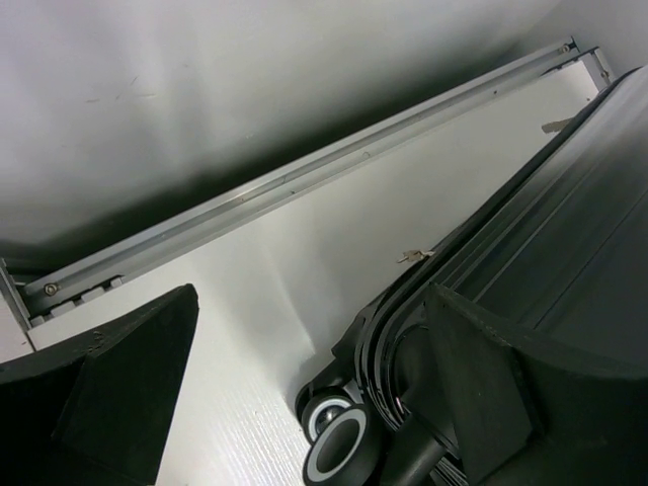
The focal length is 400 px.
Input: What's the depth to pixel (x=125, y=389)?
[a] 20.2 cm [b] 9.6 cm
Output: [b] 9.6 cm
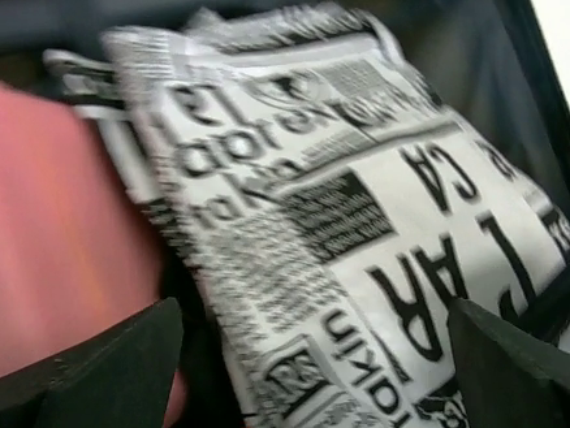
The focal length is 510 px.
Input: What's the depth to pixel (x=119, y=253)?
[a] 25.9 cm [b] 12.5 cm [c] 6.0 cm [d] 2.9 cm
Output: [a] 25.9 cm
